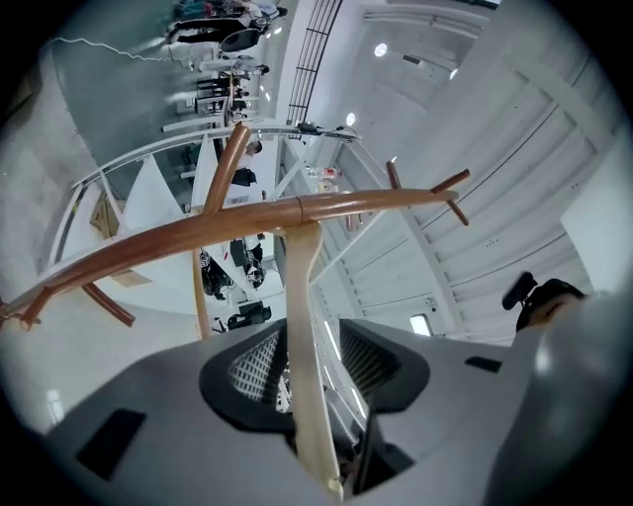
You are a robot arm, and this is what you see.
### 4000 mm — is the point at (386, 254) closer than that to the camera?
Yes

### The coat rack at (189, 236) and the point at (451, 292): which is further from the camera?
The point at (451, 292) is more distant.

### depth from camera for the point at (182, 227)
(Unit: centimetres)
Roughly 10.7 cm.

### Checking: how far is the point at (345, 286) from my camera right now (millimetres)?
The point at (345, 286) sits about 3182 mm away.

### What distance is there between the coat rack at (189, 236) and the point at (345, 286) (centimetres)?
That's roughly 325.7 cm.

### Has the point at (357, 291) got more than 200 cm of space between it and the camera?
Yes

